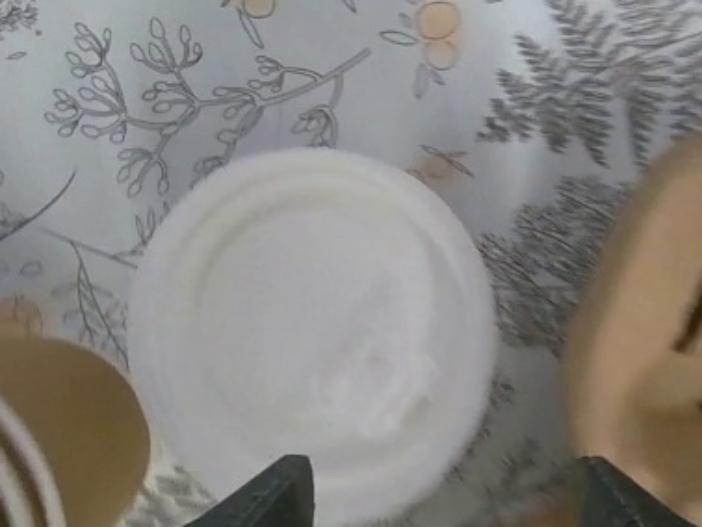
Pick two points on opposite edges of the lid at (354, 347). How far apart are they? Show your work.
Physical span ≈ 9.2 cm
Opposite edges: (139, 275), (486, 392)
Apparent span = √((486 - 139)² + (392 - 275)²) = 366 px
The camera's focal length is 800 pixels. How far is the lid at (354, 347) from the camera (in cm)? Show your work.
Distance = focal length × physical span / apparent span = 800 × 9.2 / 366 = 20.1 cm
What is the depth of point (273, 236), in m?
0.20
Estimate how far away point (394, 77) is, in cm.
24.3
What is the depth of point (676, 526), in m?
0.11
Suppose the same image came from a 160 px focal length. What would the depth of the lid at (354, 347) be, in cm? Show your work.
Distance = focal length × physical span / apparent span = 160 × 9.2 / 366 = 4.0 cm
